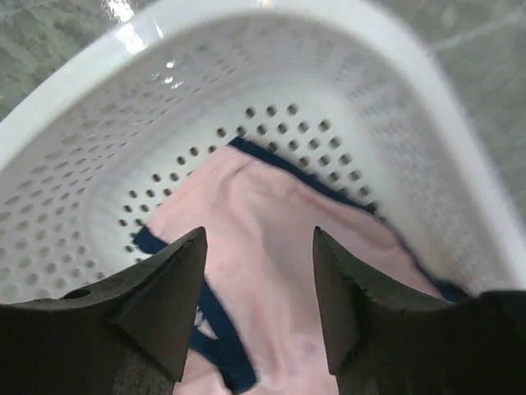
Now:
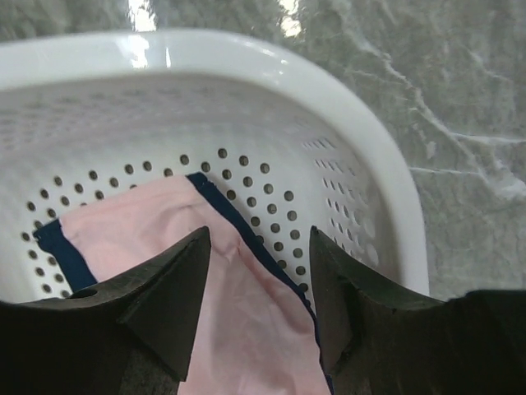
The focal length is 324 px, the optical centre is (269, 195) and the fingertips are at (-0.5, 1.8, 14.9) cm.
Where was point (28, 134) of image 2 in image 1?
[95, 159]
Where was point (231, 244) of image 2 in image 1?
[290, 190]
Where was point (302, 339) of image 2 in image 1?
[388, 255]
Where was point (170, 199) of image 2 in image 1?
[222, 169]
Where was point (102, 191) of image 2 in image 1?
[168, 187]
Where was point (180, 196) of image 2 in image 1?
[228, 163]
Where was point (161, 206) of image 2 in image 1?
[217, 179]
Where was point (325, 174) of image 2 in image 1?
[349, 84]
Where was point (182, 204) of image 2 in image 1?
[232, 170]
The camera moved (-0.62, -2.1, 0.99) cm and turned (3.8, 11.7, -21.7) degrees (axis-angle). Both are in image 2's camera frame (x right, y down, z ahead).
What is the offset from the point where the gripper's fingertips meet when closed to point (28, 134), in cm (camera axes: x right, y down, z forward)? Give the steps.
Same point in image 1: (95, 159)
Lens distortion: small
Corrected for the turn = (95, 159) rotated by (-3.8, -11.7, 21.7) degrees = (29, 94)
Disparity in y = 94 - 134 = -40 px
Pixels from centre = 94 - 195 = -101 px
Depth = (focal length * move down - pixels from centre * move ahead) / disparity = (324 * (-2.1) - (-101) * 0.99) / (-40) = (-680.4 - (-99.99)) / (-40) = -580.41 / (-40) = 14.5 cm
Right of the camera = (x - centre x) * depth / focal length = (28 - 269) * 14.5 / 324 = -10.8 cm
Down from the camera = (y - centre y) * depth / focal length = (134 - 195) * 14.5 / 324 = -2.7 cm
Offset = (right, down, depth) - fingertips = (-10.8, -2.7, 14.5) - (-0.5, 1.8, 14.9) = (-10.3, -4.5, -0.4) cm
Between the fingers? no
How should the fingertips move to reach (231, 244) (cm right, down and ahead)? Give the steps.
Same point in image 1: (290, 190)
Lens distortion: small
Corrected for the turn = (290, 190) rotated by (-3.8, -11.7, 21.7) degrees = (221, 207)
Disparity in y = 207 - 244 = -37 px
Pixels from centre = 207 - 195 = 12 px
Depth = (focal length * move down - pixels from centre * move ahead) / disparity = (324 * (-2.1) - 12 * 0.99) / (-37) = (-680.4 - 11.88) / (-37) = -692.28 / (-37) = 18.7 cm
Right of the camera = (x - centre x) * depth / focal length = (231 - 269) * 18.7 / 324 = -2.2 cm
Down from the camera = (y - centre y) * depth / focal length = (244 - 195) * 18.7 / 324 = 2.8 cm
Offset = (right, down, depth) - fingertips = (-2.2, 2.8, 18.7) - (-0.5, 1.8, 14.9) = (-1.7, 1.0, 3.8) cm
Between the fingers? no
